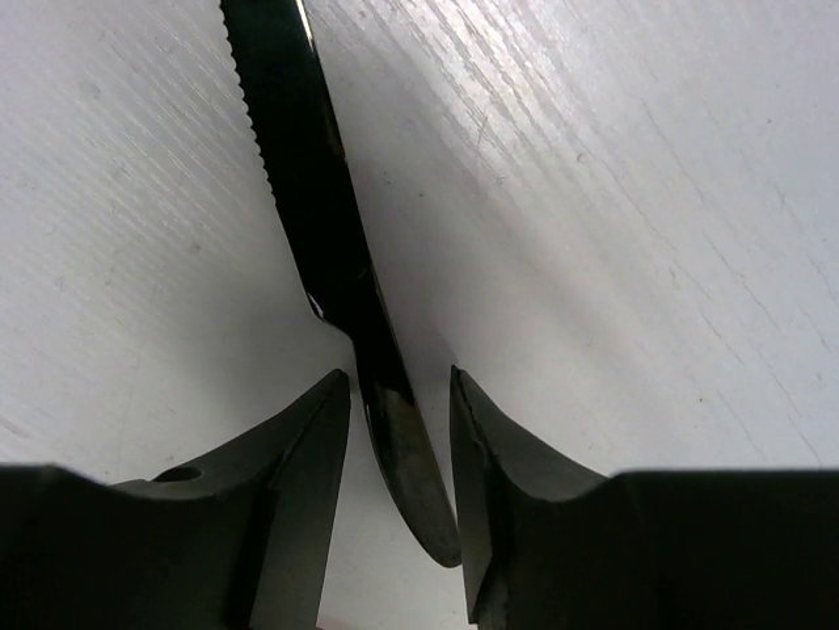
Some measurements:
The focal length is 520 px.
> How far is the black knife at x=315, y=197 from the end of the gripper fingers? Use mm. Number only.
58
